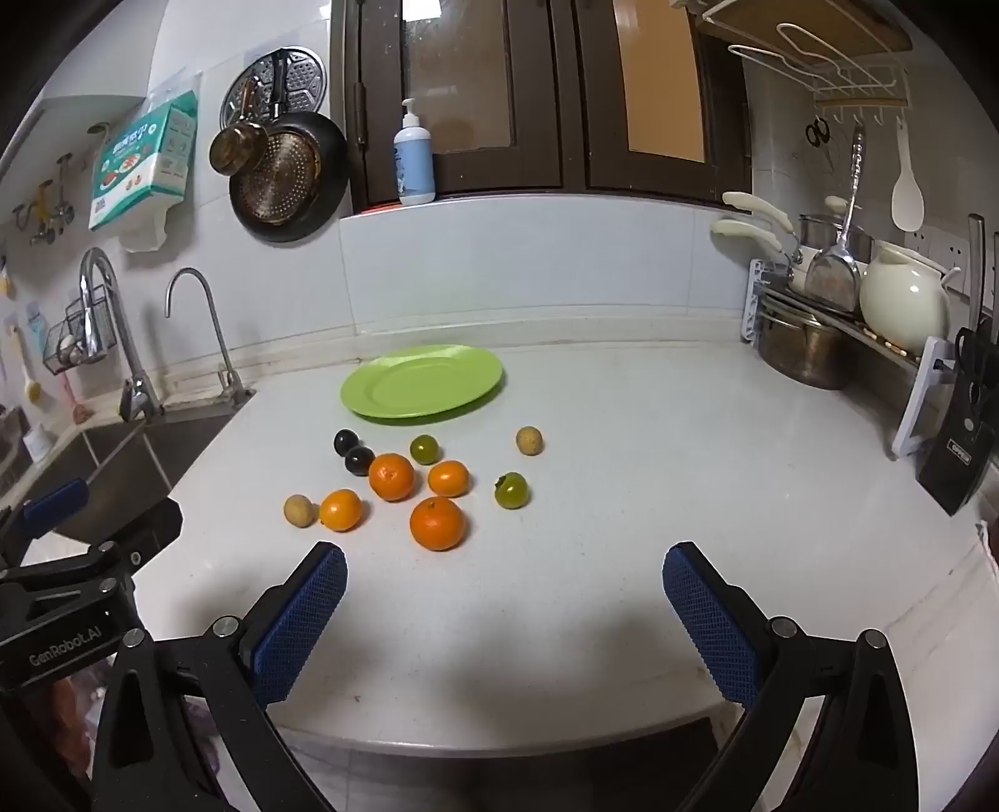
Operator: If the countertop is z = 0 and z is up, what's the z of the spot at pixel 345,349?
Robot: around 2.5 cm
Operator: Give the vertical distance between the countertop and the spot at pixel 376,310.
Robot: around 8.2 cm
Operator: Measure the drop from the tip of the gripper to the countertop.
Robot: around 11.9 cm
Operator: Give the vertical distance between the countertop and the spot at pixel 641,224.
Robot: around 20.4 cm
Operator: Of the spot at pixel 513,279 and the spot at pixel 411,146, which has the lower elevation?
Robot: the spot at pixel 513,279
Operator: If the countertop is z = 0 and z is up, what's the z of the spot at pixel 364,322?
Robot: around 6.5 cm
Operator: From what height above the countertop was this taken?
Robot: around 21.9 cm
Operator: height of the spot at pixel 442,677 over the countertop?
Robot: around 0.0 cm
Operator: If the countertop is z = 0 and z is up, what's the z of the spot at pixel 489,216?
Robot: around 21.5 cm
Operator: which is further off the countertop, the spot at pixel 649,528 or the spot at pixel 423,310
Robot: the spot at pixel 423,310
